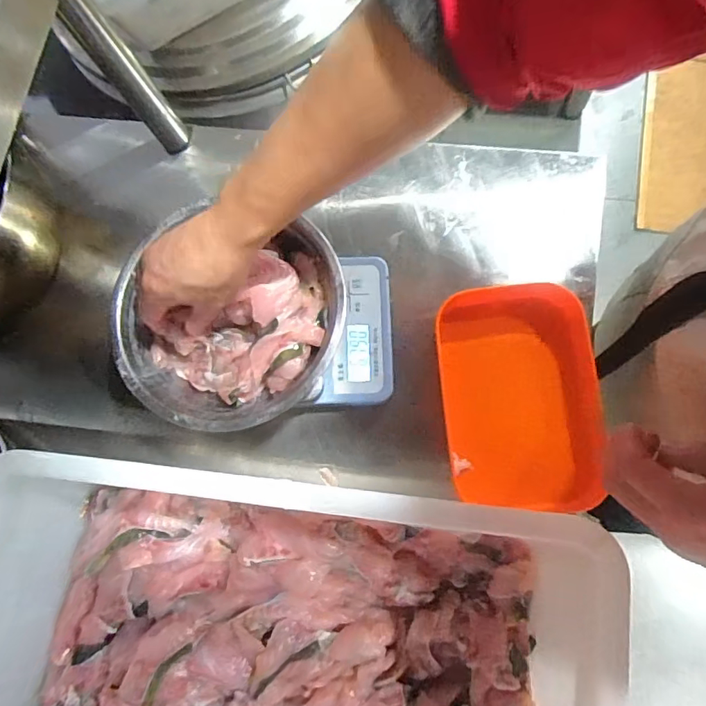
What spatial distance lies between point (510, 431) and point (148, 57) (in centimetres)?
64.8

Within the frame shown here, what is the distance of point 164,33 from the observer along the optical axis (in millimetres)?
621

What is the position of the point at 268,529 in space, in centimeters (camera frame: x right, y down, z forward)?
(-7.5, 15.8, 44.0)

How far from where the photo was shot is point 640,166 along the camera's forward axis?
4.417 feet

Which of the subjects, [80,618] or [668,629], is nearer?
[80,618]

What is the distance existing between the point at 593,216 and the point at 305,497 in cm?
42.4

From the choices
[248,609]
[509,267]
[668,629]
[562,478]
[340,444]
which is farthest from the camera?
[668,629]

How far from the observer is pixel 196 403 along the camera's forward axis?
1.539ft

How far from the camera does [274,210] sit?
0.360 m

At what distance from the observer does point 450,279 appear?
22.61 inches

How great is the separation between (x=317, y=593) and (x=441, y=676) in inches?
5.42

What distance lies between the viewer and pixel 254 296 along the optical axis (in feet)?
1.488

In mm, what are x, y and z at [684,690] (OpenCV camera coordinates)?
(776, 791, 1151)

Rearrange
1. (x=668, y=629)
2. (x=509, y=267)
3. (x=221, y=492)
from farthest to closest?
(x=668, y=629) > (x=509, y=267) > (x=221, y=492)

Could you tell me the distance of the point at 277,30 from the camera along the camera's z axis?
0.638 metres

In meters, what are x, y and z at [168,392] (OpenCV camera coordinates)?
(-0.175, 0.037, 0.466)

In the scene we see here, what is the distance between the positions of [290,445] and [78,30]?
20.25 inches

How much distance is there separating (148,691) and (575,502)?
413mm

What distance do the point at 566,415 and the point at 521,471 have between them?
0.074 metres

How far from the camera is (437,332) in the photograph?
1.705 feet

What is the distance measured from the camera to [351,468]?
692 mm

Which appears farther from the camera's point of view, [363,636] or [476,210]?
[476,210]

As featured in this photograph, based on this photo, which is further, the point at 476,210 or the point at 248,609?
the point at 476,210
